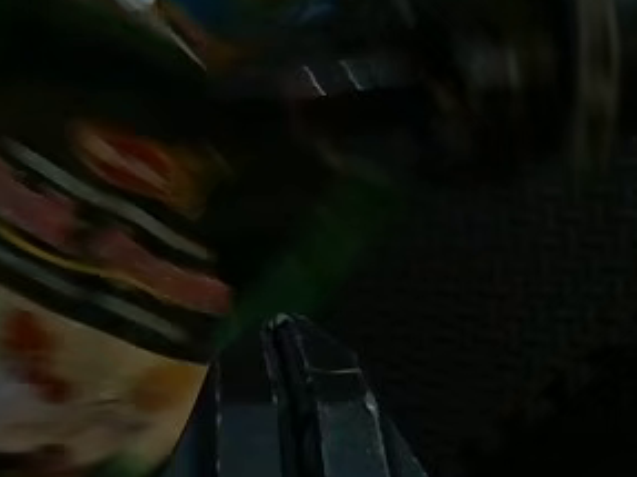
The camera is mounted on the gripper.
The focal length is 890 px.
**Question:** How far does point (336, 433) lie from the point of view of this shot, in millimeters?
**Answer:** 80 mm from the camera.

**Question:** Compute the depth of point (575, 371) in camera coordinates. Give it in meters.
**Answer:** Roughly 0.895 m from the viewpoint.

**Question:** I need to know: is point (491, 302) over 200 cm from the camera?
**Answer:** No

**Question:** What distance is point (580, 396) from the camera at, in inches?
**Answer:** The depth is 35.6 in.

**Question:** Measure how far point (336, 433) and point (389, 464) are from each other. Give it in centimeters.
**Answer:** They're about 0.5 cm apart.

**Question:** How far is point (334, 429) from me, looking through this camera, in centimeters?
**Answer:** It's roughly 8.1 cm from the lens.

